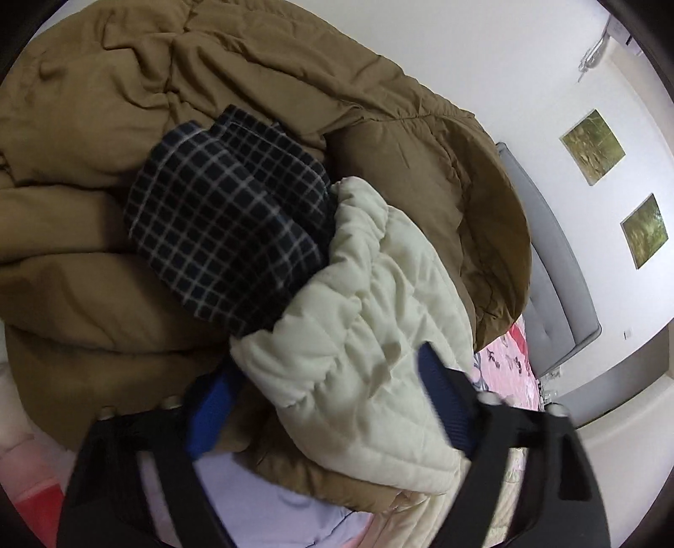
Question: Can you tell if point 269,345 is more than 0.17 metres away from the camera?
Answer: no

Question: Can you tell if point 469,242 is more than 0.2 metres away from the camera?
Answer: yes

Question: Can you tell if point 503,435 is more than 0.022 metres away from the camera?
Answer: yes

